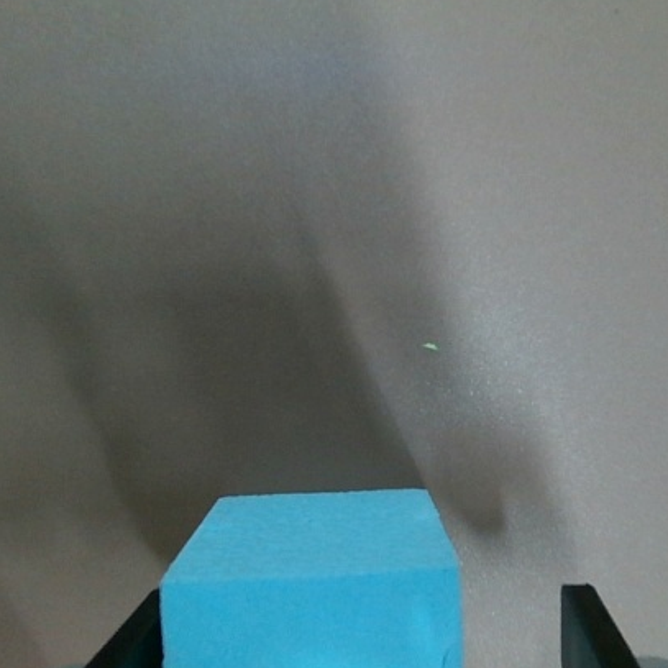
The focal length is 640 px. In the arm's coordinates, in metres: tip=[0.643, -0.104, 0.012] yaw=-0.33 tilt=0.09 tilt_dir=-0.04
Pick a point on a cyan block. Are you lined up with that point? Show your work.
Cyan block: at (312, 626)
Going straight down, the gripper lands at: (375, 596)
Offset right in the image ≈ -0.013 m
Offset up in the image ≈ 0.016 m (measured parallel to the ground, though from here the point appears below the landing spot)
Image right, in the arm's axes = (cos(yaw), sin(yaw)) = (cos(-0.33), sin(-0.33)) = (0.946, -0.324)
Image up, in the arm's axes = (-sin(yaw), cos(yaw)) = (0.324, 0.946)
Move = offset right × image right + offset up × image up = -0.013 × (0.946, -0.324) + 0.016 × (0.324, 0.946) = (-0.007, 0.019) m
New position = tip + move = (0.643, -0.104) + (-0.007, 0.019) = (0.636, -0.085) m
Length of the move = √((-0.007)² + 0.019²) = 0.02025 m
Lined up (within 0.02 m)? 0.02025 ≥ 0.02, so no
